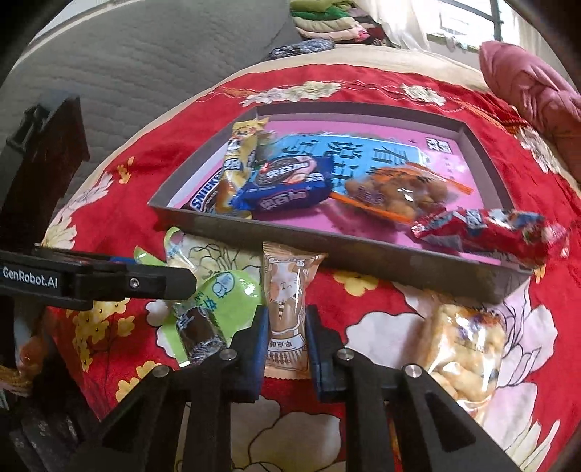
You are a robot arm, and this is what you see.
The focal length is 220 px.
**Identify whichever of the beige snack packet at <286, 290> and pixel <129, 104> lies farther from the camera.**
That would be pixel <129, 104>.

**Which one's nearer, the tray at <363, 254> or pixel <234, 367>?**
It looks like pixel <234, 367> is nearer.

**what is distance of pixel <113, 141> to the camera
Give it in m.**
Somewhere near 0.430 meters.

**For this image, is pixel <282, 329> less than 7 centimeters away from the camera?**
No

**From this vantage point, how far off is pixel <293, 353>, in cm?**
Approximately 10.1 centimeters.

